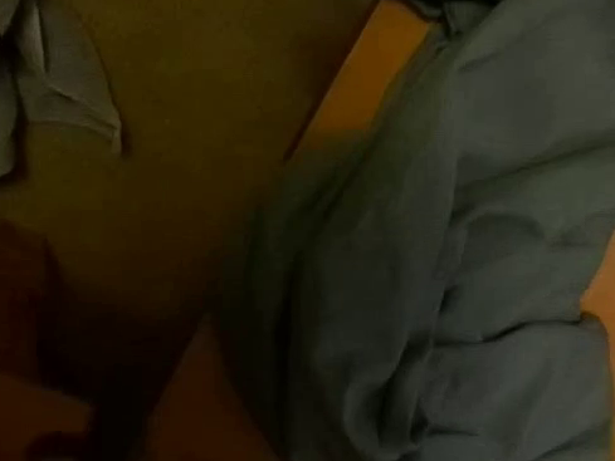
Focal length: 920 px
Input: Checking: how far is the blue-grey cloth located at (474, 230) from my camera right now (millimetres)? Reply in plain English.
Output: The camera sees the blue-grey cloth located at (474, 230) at a depth of 451 mm.
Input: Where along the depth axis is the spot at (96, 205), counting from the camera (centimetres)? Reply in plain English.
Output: From the lens, the spot at (96, 205) is about 86.3 cm away.
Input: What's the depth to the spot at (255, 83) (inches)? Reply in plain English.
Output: The spot at (255, 83) has a depth from the camera of 33.6 in.
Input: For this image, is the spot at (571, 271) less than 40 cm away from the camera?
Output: no
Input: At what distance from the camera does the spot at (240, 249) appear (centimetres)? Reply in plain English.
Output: The spot at (240, 249) has a depth from the camera of 44.7 cm.
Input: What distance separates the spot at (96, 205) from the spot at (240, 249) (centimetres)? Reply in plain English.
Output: From the spot at (96, 205) to the spot at (240, 249) it is 44.9 cm.
